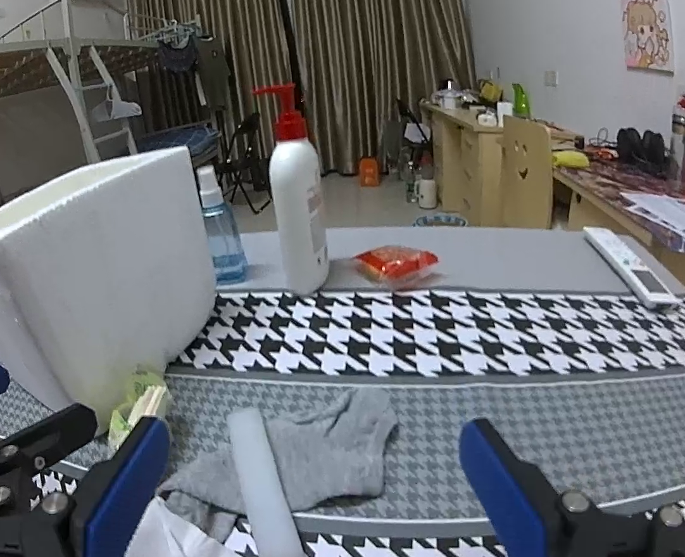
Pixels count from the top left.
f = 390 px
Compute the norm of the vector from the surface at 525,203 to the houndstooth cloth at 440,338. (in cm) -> 94.1
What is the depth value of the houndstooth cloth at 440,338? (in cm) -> 30.8
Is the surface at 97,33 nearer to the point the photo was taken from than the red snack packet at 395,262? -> no
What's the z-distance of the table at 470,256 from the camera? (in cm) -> 43.1
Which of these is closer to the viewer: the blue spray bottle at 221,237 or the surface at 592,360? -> surface at 592,360
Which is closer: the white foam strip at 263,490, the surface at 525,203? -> white foam strip at 263,490
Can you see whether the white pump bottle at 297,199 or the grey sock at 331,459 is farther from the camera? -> white pump bottle
